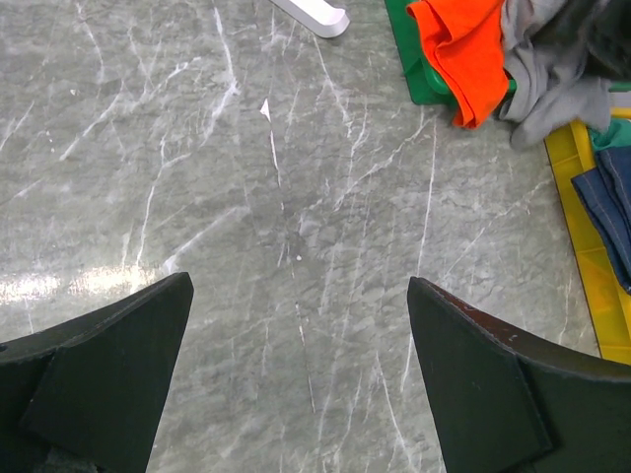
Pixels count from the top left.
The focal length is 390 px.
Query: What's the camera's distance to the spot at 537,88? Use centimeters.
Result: Seen from the camera, the spot at 537,88 lies at a depth of 46.0cm.
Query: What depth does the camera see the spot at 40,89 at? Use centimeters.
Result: From where the picture was taken, the spot at 40,89 is about 33.9cm away.
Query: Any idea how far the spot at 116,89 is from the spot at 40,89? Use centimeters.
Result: The distance separating the spot at 116,89 and the spot at 40,89 is roughly 6.1cm.
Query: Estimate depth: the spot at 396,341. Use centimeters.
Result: The image puts the spot at 396,341 at a depth of 40.7cm.
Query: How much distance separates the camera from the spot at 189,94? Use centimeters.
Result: Along the camera's viewing axis, the spot at 189,94 is 38.4cm out.
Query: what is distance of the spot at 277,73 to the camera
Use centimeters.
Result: From the viewpoint of this photo, the spot at 277,73 is 42.3cm away.
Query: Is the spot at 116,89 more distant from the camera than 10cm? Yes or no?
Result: Yes.
